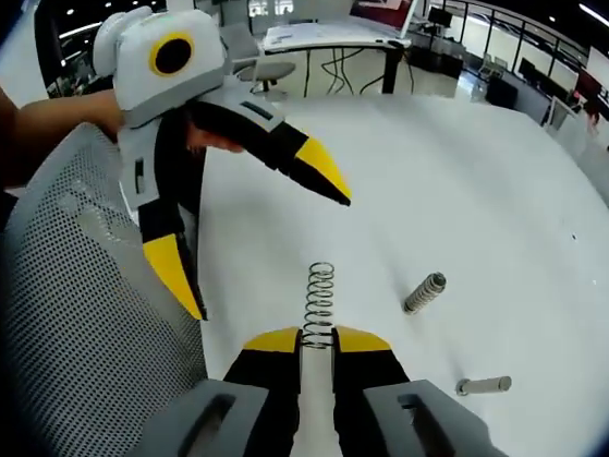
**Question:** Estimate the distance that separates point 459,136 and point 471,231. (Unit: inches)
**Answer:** 10.0 inches.

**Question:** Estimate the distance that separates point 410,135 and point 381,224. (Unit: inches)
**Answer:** 8.5 inches.

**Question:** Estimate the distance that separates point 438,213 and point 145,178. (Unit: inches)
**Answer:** 11.3 inches.

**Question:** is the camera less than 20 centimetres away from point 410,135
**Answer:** No.

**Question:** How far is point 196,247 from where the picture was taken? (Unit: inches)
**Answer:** 9.2 inches.

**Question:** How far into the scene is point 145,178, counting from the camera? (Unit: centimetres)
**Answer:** 10.6 centimetres.

